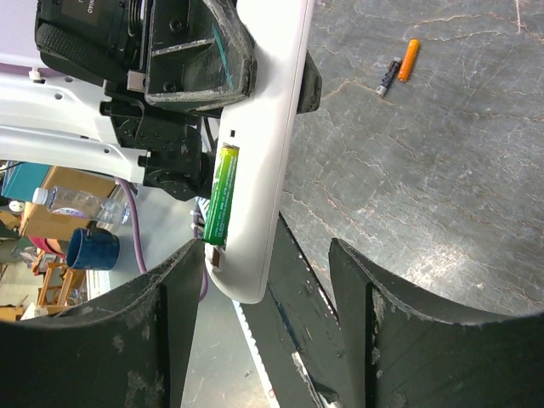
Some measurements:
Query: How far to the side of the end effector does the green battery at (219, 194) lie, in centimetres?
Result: left by 1.9
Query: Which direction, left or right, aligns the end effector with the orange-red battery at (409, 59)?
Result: right
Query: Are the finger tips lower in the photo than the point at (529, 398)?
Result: no
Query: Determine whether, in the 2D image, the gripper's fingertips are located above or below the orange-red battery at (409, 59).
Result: below
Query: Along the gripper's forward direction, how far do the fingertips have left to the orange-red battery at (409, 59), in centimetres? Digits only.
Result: 25.1
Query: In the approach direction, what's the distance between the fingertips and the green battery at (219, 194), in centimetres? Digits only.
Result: 1.4
